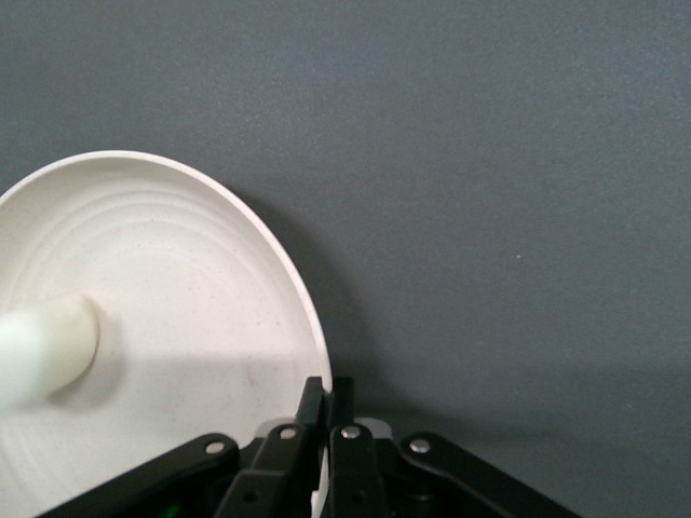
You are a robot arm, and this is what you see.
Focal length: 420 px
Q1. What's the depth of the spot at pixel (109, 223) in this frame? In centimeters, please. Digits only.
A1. 18.3

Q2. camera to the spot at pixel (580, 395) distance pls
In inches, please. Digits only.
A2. 6.1

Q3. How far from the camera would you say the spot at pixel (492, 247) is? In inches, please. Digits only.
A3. 6.3

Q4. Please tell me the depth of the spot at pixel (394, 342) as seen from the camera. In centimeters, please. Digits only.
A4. 17.0

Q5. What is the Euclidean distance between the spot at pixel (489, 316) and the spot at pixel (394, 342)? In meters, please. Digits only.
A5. 0.039

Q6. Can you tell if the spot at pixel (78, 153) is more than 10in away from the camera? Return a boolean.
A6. false

